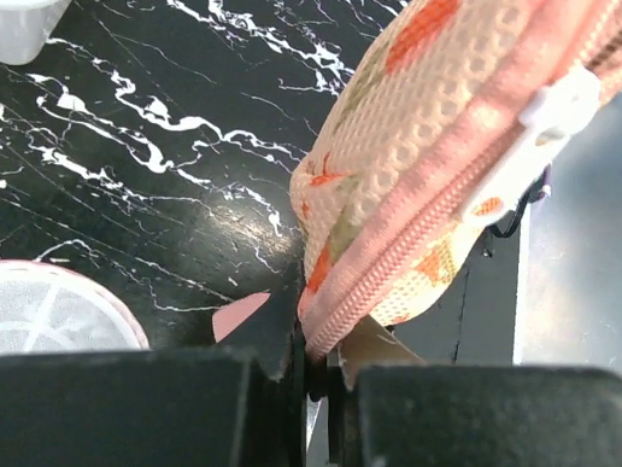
[request] Depth to the surface at (568, 0), please.
[reply] 5.9 cm
[request] Depth to the laundry bag near (446, 106), please.
[reply] 6.9 cm
[request] Depth to the surface at (521, 39), please.
[reply] 6.2 cm
